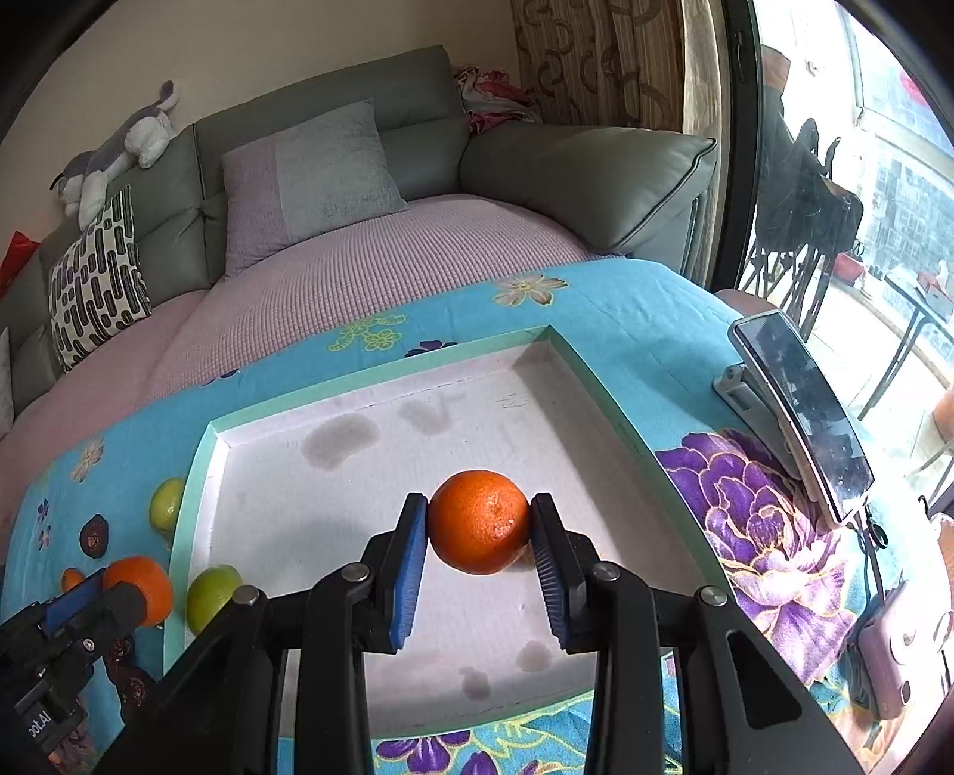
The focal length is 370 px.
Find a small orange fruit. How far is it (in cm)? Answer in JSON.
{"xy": [478, 515], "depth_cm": 10.5}
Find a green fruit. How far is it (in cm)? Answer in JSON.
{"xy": [216, 582], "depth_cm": 14.6}
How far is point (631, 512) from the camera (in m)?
0.19
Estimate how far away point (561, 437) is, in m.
0.23
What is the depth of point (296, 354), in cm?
34.4
